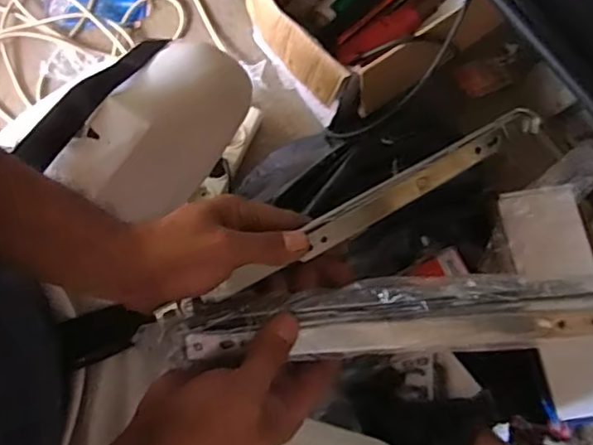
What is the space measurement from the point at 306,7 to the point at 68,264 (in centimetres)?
63.6

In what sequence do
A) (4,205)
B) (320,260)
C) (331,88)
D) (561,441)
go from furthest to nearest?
(561,441)
(331,88)
(320,260)
(4,205)

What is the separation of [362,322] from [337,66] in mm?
352

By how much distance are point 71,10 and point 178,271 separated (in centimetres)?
68.8

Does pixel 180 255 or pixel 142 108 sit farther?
pixel 142 108

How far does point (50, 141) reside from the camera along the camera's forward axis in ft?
1.60

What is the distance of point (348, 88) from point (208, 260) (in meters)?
0.40

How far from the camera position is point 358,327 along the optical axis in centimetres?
41.3

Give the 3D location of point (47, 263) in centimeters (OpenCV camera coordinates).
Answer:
(-16.3, 2.5, 37.2)

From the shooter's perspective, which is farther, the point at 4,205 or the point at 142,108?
the point at 142,108

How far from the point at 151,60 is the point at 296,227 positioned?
0.886 ft

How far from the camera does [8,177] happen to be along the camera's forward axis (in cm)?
36.9

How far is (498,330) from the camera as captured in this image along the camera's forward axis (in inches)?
16.26

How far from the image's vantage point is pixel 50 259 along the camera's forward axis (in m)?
0.37

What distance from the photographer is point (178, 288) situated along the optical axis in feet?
1.24

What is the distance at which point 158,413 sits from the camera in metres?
0.38

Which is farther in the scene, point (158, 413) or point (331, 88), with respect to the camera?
point (331, 88)

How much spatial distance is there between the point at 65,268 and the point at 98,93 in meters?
0.21

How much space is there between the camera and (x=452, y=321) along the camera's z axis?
414 mm

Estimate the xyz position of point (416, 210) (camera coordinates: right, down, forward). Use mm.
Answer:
(141, -21, 735)

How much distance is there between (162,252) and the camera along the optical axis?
1.208 feet

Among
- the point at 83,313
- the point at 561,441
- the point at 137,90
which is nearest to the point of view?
the point at 83,313

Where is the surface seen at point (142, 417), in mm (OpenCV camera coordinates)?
(-101, 121, 386)
